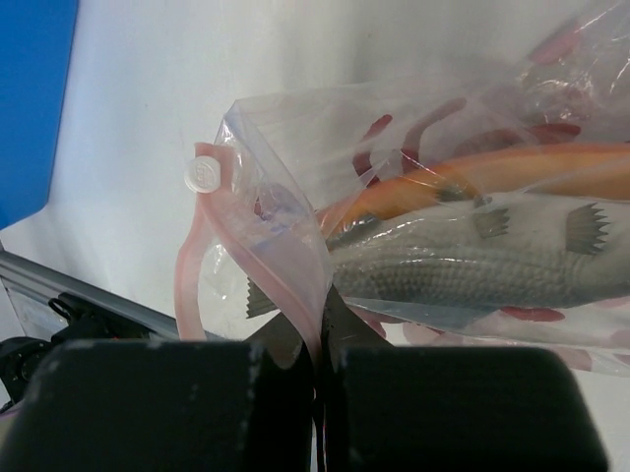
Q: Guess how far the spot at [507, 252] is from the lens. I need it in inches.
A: Looks like 8 in.
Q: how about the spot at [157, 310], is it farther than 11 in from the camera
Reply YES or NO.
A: YES
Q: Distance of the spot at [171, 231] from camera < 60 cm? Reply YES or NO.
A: YES
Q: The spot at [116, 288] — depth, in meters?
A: Close to 0.55 m.
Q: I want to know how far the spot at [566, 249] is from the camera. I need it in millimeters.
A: I'd say 183 mm.
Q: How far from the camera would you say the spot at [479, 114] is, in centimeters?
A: 25 cm, roughly.
